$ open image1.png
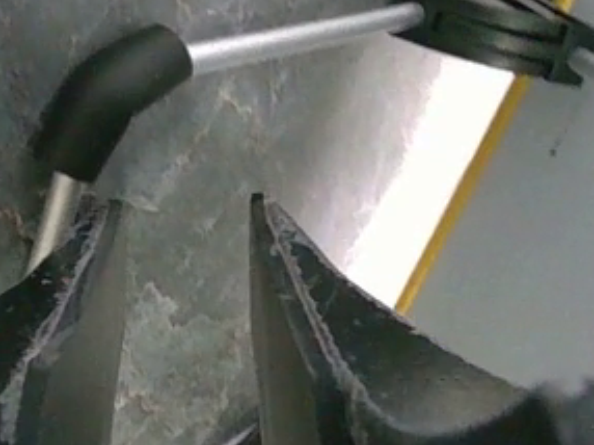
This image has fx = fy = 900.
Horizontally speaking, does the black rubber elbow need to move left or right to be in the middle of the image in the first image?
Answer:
right
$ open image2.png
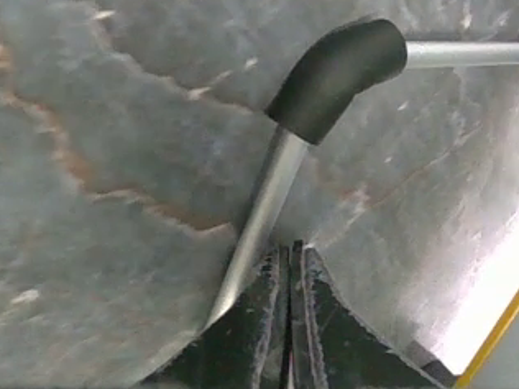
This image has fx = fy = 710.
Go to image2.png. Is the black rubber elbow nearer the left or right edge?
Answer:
right
